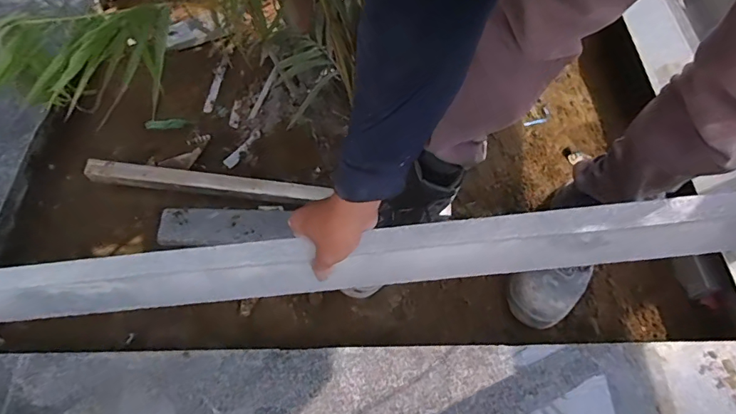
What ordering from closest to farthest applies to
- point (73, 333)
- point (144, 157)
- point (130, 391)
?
1. point (130, 391)
2. point (73, 333)
3. point (144, 157)

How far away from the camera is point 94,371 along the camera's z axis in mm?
612

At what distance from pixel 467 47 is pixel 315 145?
0.53 metres

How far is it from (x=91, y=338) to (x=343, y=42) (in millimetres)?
600

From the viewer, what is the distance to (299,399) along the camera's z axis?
23.85 inches

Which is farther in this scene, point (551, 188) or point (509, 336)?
point (551, 188)

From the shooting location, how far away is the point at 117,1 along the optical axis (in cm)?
105.0

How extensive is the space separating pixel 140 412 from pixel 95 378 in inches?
3.08

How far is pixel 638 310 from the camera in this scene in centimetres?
79.4

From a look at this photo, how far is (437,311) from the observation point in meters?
0.76

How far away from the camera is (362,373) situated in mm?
623

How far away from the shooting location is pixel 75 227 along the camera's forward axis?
0.78 meters

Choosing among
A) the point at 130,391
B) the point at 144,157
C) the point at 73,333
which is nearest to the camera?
the point at 130,391

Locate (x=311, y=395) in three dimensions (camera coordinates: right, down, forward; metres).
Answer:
(-0.072, 0.240, 0.608)

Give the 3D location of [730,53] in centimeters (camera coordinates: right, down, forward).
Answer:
(34.5, -14.6, 42.4)

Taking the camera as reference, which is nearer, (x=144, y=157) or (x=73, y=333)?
(x=73, y=333)

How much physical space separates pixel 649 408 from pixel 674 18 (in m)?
0.81

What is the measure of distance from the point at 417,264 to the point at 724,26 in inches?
15.65

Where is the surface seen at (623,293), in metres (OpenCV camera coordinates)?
(0.449, 0.151, 0.811)

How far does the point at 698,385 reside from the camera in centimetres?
63.9

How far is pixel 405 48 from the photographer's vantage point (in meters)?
0.32

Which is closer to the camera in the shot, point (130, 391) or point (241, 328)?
point (130, 391)

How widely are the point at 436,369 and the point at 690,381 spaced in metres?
0.35
